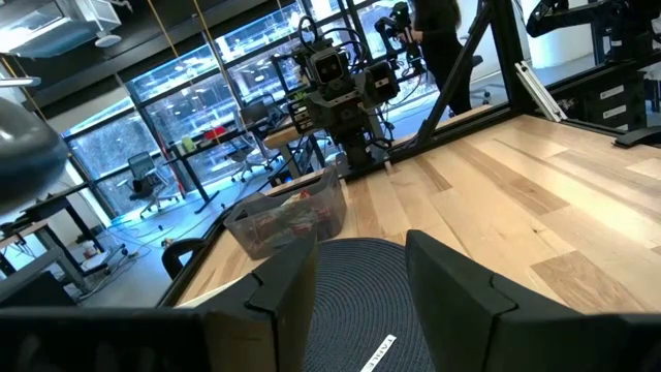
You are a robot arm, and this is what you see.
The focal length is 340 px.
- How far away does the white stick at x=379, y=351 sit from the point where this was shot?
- 30.6 cm.
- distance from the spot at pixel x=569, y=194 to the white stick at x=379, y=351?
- 30.2 cm.
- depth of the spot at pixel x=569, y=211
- 37.8 cm.
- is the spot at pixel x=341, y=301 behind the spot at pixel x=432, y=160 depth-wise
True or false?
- False.
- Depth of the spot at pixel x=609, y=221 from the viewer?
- 33.9 cm.
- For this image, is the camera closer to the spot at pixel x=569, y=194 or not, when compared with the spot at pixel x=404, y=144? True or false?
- True.
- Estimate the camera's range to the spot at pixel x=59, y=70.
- 440.6 cm.
